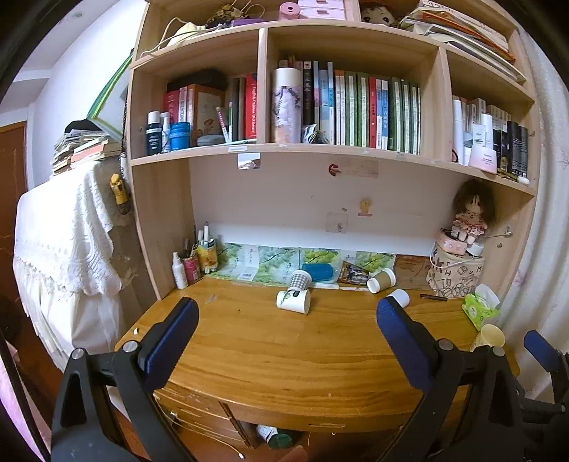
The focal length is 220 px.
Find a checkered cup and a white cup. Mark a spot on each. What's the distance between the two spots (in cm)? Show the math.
Checkered cup: at (301, 279), depth ≈ 67.0 cm
White cup: at (293, 300), depth ≈ 58.3 cm
Gap in the image plane ≈ 5.0 cm
Depth gap = 67.0 − 58.3 = 8.7 cm
Total distance = √(gap in the image plane² + depth gap²) = √(5.0² + 8.7²) = 10.0 cm
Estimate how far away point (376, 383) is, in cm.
36.7
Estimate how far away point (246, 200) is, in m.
0.759
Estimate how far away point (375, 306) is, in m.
0.620
